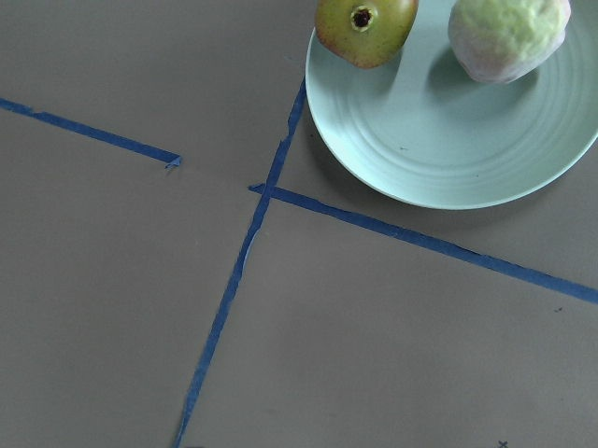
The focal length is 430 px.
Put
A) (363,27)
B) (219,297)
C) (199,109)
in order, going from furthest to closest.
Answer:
(199,109), (219,297), (363,27)

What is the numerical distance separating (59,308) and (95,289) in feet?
0.139

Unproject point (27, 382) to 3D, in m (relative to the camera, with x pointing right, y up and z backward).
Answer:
(-0.257, -0.151, -0.405)

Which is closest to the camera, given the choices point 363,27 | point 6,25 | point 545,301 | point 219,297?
point 363,27

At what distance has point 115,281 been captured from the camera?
0.398m

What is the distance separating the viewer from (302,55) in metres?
0.384

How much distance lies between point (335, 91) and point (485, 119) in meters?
0.119

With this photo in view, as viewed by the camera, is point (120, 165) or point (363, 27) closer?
point (363, 27)

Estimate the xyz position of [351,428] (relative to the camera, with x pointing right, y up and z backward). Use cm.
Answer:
(4.1, -16.3, -34.0)

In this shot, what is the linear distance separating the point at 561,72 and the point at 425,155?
0.377ft

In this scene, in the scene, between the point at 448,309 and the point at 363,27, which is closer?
the point at 363,27

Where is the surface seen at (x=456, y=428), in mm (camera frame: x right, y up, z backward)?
(118, -155, -325)

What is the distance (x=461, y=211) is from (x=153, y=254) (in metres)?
0.268

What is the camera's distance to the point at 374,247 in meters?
0.352

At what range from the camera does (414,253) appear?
0.345m

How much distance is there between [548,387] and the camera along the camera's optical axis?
12.39 inches

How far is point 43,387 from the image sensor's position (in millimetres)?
401

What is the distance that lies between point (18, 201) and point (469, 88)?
17.16 inches

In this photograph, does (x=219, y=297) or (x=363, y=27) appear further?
(x=219, y=297)

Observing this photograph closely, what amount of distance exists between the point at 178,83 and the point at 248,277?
195 millimetres

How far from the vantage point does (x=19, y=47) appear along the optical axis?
0.457 m

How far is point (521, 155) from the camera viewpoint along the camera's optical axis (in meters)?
0.323

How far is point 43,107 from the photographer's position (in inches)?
17.30
